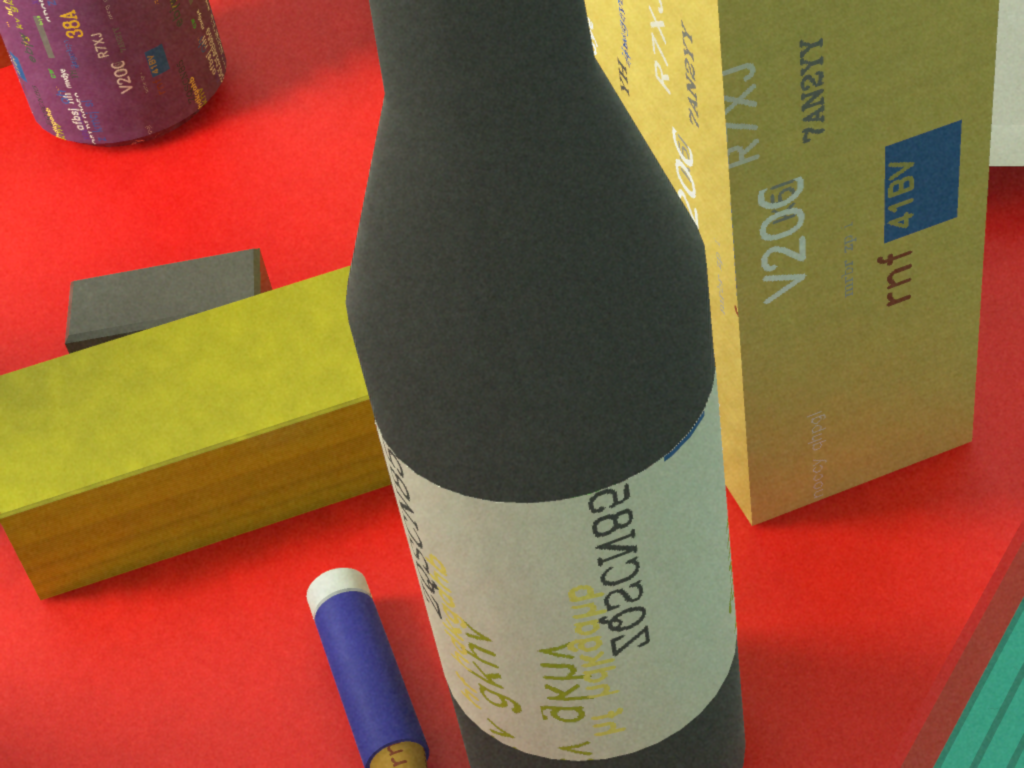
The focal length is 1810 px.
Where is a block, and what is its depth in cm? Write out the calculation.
Position in the image: (185, 435)
Endpoints: (154, 327), (221, 540)
Span in pixels = √((221 - 154)² + (540 - 327)²) = 223 px
Real span ≈ 5.8 cm
Depth = focal length × real span / span in pixels = 1810 × 5.8 / 223 = 47.1 cm
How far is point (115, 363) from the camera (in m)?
0.46
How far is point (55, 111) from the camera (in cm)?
56.7
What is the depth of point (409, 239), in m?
0.27
